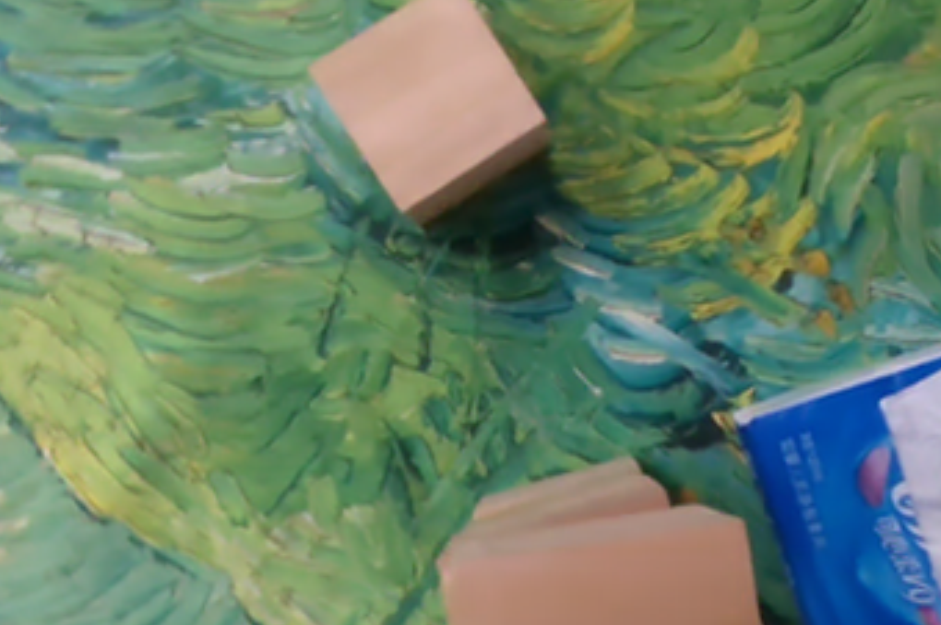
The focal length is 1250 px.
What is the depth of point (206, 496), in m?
0.48
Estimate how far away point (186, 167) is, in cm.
48.0
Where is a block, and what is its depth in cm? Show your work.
Position in the image: (419, 81)
Edge pixels: (380, 20), (484, 183)
Size in pixels = sqrt((484 - 380)^2 + (183 - 20)^2) = 193 px
Physical size ≈ 6.5 cm
Depth = focal length * physical size / size in pixels = 1250 * 6.5 / 193 = 42.1 cm
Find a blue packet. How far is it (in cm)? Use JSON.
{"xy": [826, 457], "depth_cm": 44.9}
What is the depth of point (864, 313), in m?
0.49
